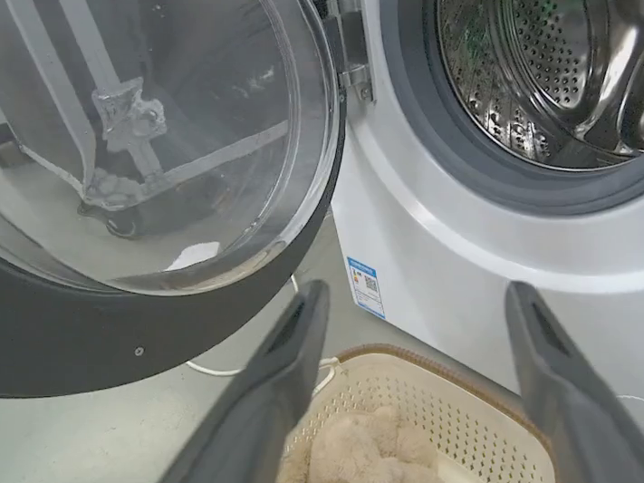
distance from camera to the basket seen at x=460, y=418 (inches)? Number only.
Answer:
19.4
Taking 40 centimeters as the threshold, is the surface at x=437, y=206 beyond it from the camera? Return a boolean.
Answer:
true
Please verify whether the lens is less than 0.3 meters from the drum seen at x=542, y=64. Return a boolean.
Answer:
false
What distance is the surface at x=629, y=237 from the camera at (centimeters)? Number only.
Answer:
35.8
